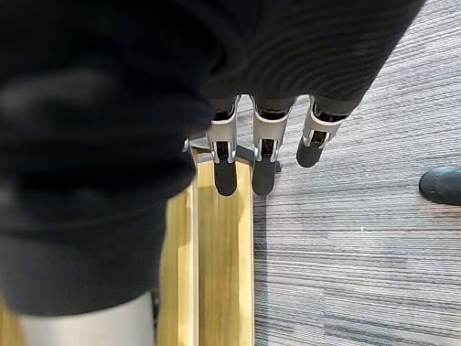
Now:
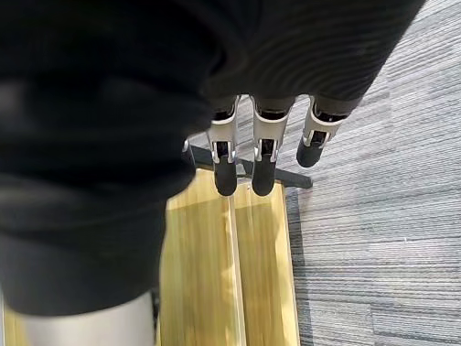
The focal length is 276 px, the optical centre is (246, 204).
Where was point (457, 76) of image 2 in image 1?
[426, 75]
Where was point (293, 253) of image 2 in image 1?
[256, 235]
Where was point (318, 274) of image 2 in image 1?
[279, 257]
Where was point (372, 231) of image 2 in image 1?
[333, 219]
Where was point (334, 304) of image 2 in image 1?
[290, 287]
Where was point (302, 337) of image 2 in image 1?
[257, 317]
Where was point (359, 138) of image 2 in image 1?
hidden
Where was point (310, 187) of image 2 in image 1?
[279, 171]
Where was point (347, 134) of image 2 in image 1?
hidden
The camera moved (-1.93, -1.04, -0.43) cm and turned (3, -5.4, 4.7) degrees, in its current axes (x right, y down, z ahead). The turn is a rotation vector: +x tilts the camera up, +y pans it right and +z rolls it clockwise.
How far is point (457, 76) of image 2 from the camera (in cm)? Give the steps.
In image 1: (426, 75)
Lens distortion: small
Without the rotation = (426, 75) rotated by (-3, 5.4, -4.7) degrees = (449, 68)
Shift in x = 449 − 457 = -8 px, too small to triangulate
Depth by eye ≈ 49.1 cm
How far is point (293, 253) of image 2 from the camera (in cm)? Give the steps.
In image 1: (256, 235)
Lens distortion: small
Without the rotation = (256, 235) rotated by (-3, 5.4, -4.7) degrees = (286, 248)
Shift in x = 286 − 293 = -7 px, too small to triangulate
Depth by eye ≈ 69.0 cm
